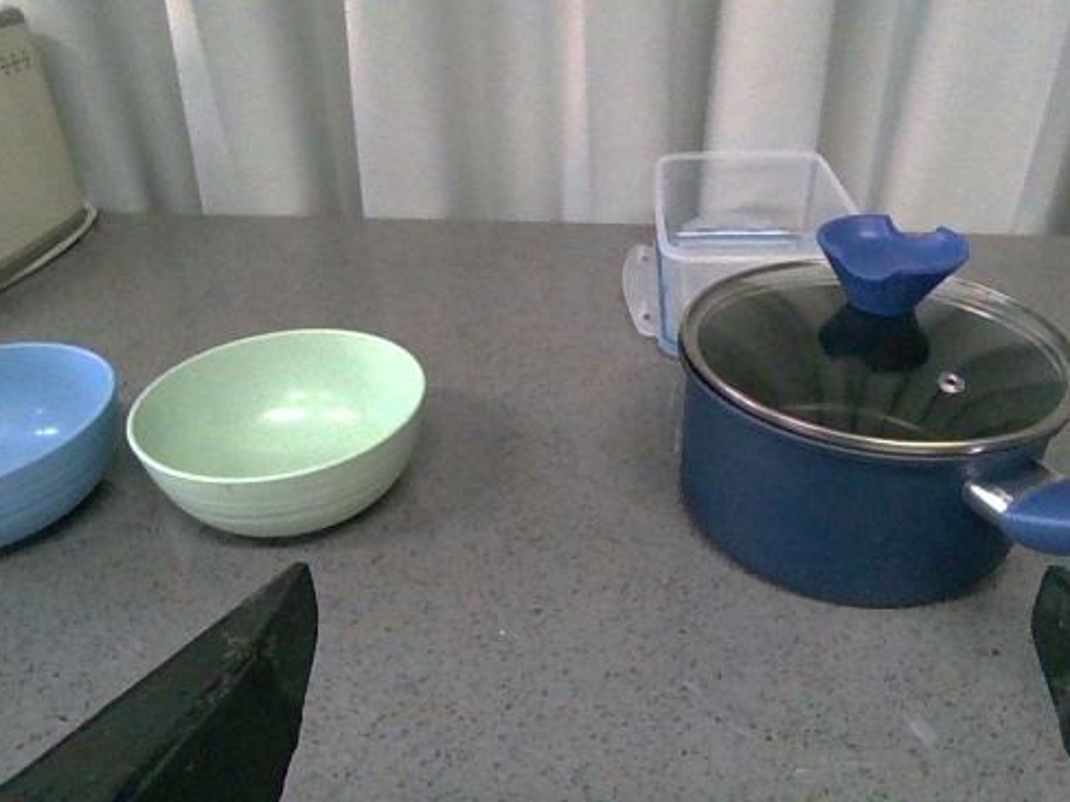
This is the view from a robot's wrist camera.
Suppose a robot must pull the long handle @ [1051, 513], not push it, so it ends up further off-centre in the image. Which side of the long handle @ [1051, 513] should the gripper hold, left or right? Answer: right
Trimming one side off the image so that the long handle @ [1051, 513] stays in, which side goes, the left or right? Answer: left
